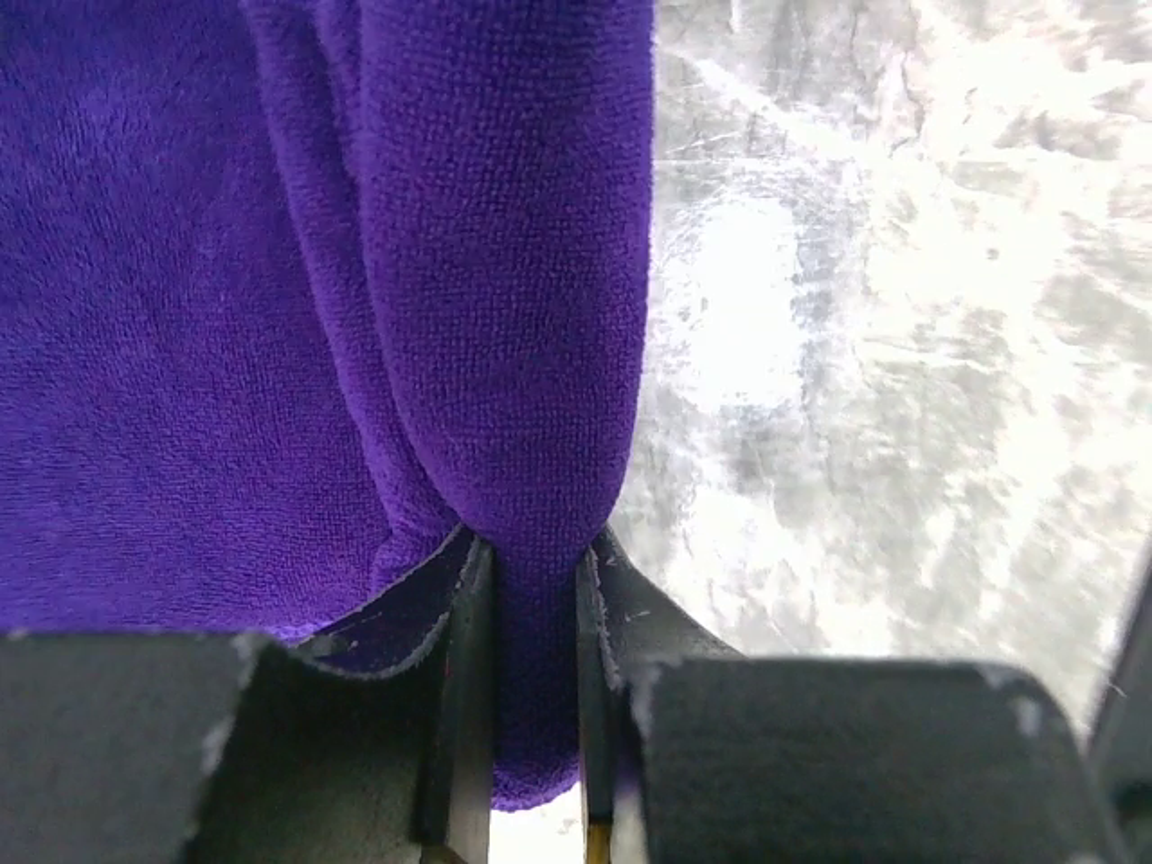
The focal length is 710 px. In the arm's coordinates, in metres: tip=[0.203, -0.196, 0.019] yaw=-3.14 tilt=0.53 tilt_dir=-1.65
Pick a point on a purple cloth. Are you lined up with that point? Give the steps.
Purple cloth: pixel (326, 242)
Going straight down, the gripper lands at: (545, 520)
Gap right in the picture ≈ -0.040 m
Gap up in the picture ≈ 0.057 m
Picture right, in the arm's axes = (cos(yaw), sin(yaw)) = (cos(-3.14), sin(-3.14)) = (-1.000, -0.002)
Picture up, in the arm's axes = (-sin(yaw), cos(yaw)) = (0.002, -1.000)
Move = gap right · picture right + gap up · picture up = -0.040 · (-1.000, -0.002) + 0.057 · (0.002, -1.000) = (0.040, -0.057) m
New position = tip + move = (0.203, -0.196) + (0.040, -0.057) = (0.243, -0.253) m
Distance to move = √(0.040² + (-0.057)²) = 0.070 m
Lined up (within 0.02 m)? 0.070 ≥ 0.02, so no
